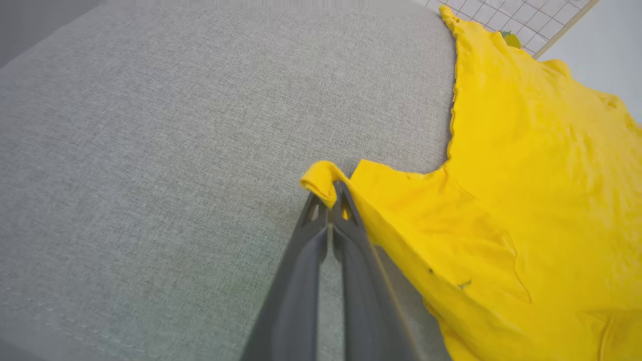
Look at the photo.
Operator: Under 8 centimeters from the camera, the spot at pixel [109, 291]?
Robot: No.
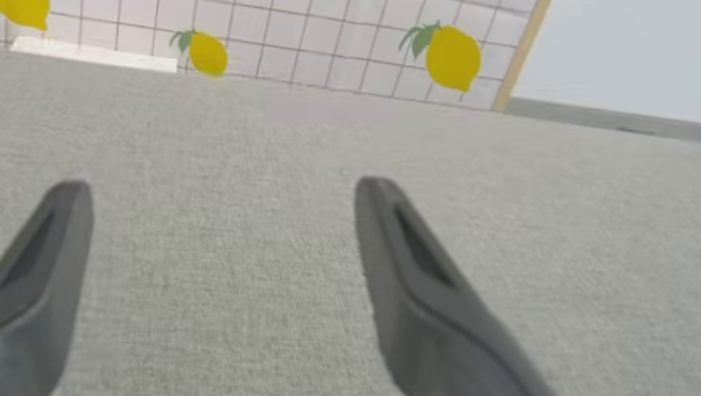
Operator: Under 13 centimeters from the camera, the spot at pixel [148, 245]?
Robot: No.
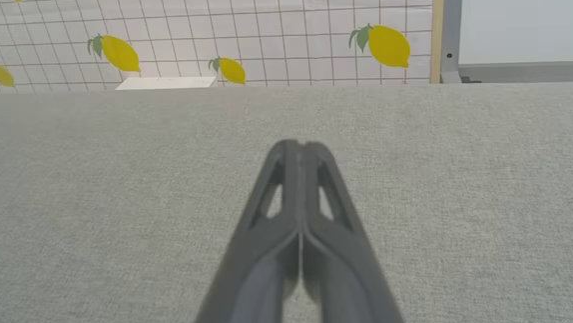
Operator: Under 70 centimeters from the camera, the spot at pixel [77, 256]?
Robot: Yes.
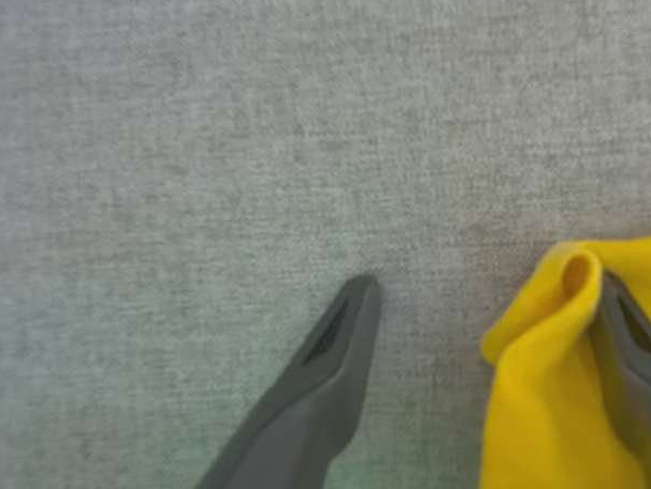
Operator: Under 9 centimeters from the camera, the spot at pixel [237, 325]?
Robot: No.
